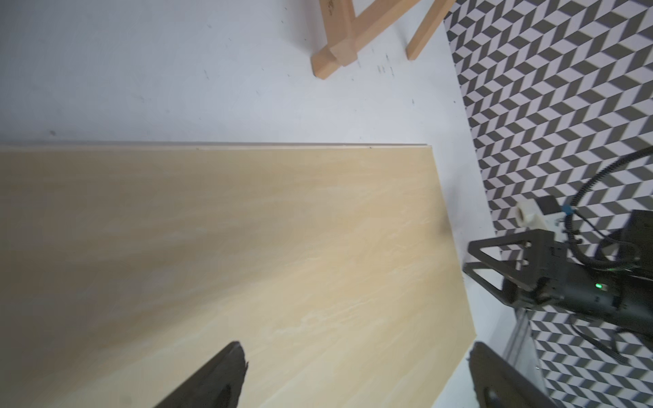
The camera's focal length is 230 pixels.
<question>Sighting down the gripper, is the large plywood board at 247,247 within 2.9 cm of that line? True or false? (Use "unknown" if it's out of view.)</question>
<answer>False</answer>
